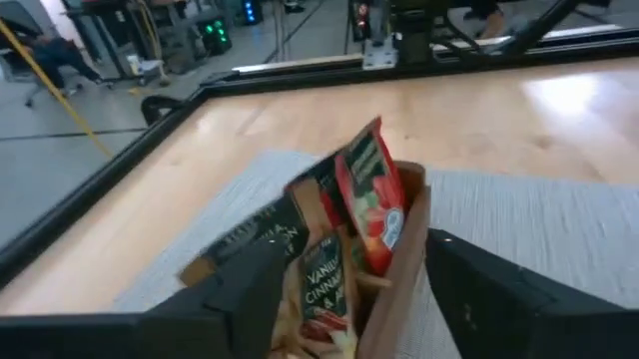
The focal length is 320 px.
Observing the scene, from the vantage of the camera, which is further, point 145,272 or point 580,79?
point 580,79

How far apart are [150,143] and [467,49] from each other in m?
0.495

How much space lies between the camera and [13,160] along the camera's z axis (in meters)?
2.770

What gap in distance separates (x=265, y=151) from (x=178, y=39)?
466.4 centimetres

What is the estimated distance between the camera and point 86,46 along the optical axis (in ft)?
12.849

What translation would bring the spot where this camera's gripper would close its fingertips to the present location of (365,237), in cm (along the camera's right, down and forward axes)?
(1.1, 0.7, 4.6)

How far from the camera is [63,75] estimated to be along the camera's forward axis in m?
3.967

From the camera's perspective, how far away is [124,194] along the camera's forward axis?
14.06 inches

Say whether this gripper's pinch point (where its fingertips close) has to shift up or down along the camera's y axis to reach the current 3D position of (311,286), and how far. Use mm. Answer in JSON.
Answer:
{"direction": "down", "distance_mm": 20}

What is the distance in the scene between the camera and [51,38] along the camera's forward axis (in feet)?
12.141

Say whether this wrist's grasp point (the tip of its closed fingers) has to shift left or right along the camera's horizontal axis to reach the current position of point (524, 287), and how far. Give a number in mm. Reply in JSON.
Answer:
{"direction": "right", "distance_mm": 30}

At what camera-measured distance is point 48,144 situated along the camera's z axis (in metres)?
2.959

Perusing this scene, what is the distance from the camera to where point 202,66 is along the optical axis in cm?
422.7

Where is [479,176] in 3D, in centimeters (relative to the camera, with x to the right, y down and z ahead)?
(14.1, -0.6, 28.7)

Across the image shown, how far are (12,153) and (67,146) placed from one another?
0.549m

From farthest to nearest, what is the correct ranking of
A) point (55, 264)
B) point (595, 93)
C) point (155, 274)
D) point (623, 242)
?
point (595, 93) → point (55, 264) → point (155, 274) → point (623, 242)

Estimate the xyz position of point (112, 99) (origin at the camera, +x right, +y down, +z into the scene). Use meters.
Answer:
(-2.521, -1.005, 3.850)

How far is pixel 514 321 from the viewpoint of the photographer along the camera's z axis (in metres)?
0.063

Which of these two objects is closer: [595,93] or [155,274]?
[155,274]

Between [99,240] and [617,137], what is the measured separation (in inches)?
19.51

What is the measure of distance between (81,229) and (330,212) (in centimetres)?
29.6

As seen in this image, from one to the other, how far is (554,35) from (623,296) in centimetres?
51.5

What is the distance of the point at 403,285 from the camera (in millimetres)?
159

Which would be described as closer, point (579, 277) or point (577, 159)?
point (579, 277)

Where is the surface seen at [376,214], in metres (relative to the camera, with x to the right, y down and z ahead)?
(0.028, 0.016, 0.165)

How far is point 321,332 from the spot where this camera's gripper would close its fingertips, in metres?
0.037

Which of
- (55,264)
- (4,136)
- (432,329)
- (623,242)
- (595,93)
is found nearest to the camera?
(432,329)
